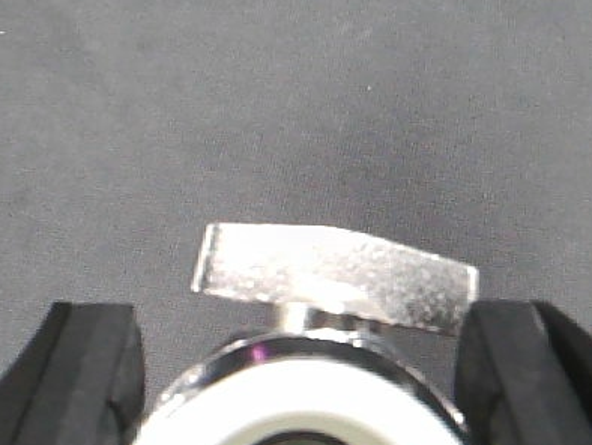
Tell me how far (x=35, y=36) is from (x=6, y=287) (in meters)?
0.186

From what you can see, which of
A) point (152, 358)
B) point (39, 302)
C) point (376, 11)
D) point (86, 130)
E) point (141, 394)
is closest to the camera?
point (141, 394)

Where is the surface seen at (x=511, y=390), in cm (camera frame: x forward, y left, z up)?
(9.6, -2.7, -2.1)

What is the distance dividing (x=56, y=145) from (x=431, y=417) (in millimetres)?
429

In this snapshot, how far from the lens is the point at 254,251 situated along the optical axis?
13.6cm

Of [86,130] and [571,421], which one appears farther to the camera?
[86,130]

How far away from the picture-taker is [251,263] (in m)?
0.136

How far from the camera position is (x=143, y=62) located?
1.690ft

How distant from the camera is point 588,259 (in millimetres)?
462

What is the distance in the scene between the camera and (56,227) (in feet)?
1.521

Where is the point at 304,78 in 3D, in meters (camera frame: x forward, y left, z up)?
(0.512, -0.006, 0.100)

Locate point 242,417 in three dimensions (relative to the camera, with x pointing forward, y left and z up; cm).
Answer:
(10.3, 0.7, -2.6)

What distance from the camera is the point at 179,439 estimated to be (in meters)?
0.101

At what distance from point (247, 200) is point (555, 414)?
15.29 inches

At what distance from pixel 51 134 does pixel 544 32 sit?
353 mm

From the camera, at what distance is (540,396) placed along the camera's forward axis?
0.095 metres

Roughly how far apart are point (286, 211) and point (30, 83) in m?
0.199

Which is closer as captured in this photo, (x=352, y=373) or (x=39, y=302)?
(x=352, y=373)

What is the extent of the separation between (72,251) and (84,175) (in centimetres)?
5.2

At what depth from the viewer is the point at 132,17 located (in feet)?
1.743

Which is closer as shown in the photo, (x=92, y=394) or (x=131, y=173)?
(x=92, y=394)

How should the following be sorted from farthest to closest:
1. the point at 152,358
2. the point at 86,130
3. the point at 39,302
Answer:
1. the point at 86,130
2. the point at 39,302
3. the point at 152,358

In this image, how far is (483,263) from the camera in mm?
460
